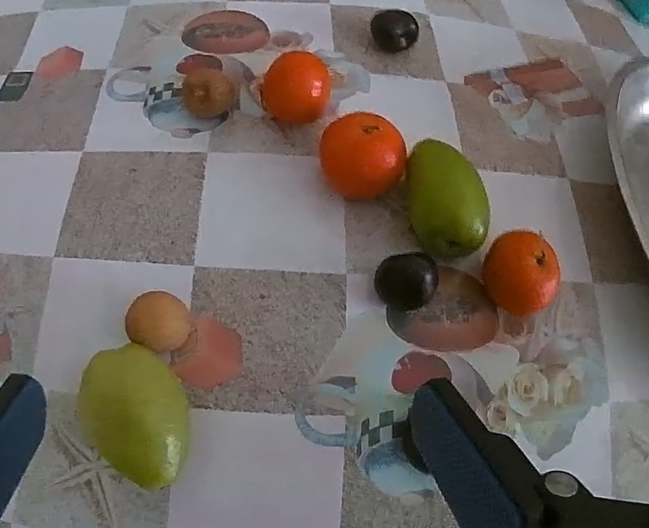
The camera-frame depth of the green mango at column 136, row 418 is 15.1cm.
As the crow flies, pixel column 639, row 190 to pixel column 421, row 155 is 16.2cm.
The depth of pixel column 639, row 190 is 26.1cm.
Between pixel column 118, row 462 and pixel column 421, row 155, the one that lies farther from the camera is pixel column 421, row 155.
